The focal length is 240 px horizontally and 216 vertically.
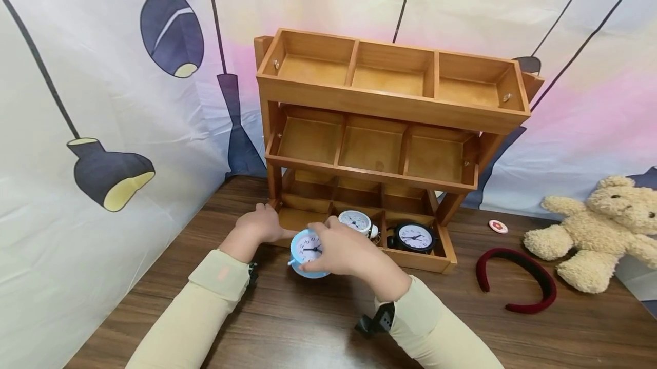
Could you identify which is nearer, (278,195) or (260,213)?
(260,213)

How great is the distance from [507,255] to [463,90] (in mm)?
408

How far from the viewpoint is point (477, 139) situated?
18.39 inches

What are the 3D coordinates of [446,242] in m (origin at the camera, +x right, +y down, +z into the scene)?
(0.240, 0.141, 0.523)

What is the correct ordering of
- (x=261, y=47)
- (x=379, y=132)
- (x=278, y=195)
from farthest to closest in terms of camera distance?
(x=278, y=195) → (x=379, y=132) → (x=261, y=47)

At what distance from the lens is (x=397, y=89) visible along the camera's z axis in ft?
1.354

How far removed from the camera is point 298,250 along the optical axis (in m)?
0.420

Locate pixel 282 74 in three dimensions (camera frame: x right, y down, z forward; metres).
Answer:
(-0.092, -0.209, 0.415)

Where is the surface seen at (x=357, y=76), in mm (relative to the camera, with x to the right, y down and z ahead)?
(38, -210, 426)

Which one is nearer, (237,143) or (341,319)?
(341,319)

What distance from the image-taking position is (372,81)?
1.381 feet

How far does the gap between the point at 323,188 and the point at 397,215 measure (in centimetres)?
23.3

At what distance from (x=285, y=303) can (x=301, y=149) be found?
0.321 meters

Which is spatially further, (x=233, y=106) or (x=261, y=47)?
(x=233, y=106)

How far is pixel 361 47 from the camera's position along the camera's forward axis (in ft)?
1.338

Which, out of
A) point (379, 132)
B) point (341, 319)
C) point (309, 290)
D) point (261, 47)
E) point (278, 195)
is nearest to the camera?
point (261, 47)

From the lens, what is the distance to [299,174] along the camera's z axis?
732 millimetres

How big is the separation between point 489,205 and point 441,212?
8.78 inches

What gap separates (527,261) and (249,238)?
0.579 meters

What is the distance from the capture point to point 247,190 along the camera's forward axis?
0.661 meters

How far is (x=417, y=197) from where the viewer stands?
700mm

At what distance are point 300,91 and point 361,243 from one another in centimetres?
26.3

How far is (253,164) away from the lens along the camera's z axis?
669 mm
